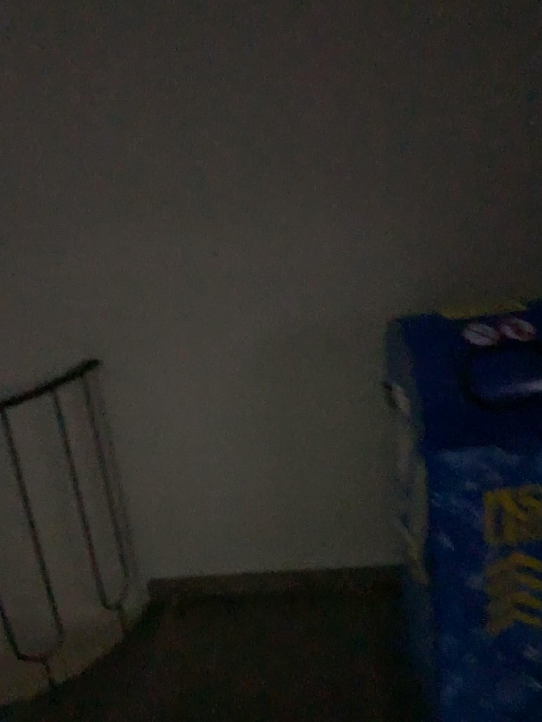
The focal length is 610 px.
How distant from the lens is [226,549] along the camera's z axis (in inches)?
84.4

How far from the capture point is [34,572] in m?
2.26

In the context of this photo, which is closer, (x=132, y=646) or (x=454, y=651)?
(x=454, y=651)

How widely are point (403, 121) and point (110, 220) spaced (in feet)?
2.95

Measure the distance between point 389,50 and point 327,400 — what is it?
1028 mm

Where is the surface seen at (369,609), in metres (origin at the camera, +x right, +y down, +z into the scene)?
(0.33, 0.84, 1.99)

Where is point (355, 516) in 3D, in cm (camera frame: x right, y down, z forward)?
(29, 55, 206)

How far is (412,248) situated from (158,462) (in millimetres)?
1087

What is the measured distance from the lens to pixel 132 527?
216 cm

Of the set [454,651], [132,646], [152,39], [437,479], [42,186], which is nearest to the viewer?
[437,479]

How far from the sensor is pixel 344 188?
5.74 ft

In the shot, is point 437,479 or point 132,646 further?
point 132,646

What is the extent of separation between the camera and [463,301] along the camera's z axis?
182 cm

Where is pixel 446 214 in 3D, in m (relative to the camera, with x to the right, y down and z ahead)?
(0.51, -0.40, 1.75)

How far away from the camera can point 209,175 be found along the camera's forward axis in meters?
1.77

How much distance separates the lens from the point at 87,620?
7.48ft

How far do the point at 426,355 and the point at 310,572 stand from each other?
3.90ft

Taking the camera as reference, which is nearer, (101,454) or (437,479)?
(437,479)

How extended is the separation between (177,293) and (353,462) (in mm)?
791

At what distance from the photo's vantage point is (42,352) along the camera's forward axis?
1.98 metres

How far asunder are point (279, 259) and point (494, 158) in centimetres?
66

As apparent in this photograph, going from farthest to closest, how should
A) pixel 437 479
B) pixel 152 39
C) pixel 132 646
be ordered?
pixel 132 646, pixel 152 39, pixel 437 479

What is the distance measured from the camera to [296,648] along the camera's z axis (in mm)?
1900
